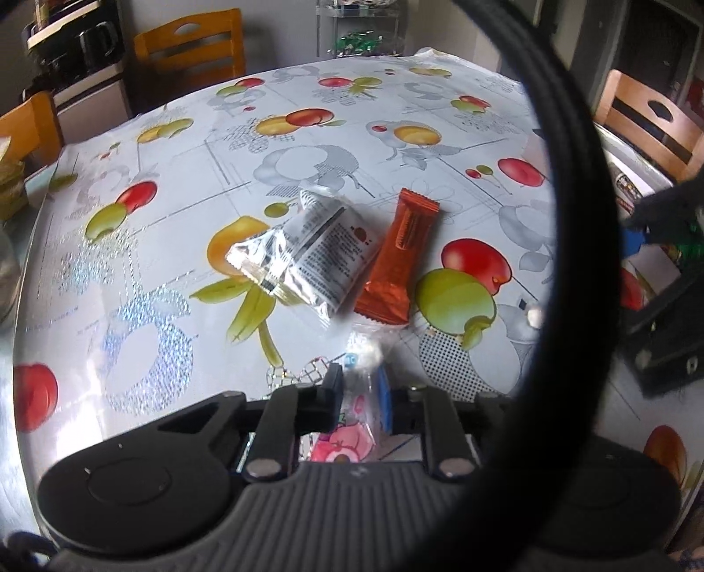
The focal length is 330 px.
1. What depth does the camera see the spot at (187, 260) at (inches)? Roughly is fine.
9 in from the camera.
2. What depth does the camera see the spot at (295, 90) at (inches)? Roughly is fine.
17 in from the camera.
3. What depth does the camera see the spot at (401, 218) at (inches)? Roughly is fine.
9 in from the camera.
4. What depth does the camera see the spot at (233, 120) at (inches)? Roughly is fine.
14 in from the camera.
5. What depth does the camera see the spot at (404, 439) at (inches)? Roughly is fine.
6 in from the camera.
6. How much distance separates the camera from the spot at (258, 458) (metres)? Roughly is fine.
Roughly 0.06 m from the viewpoint.
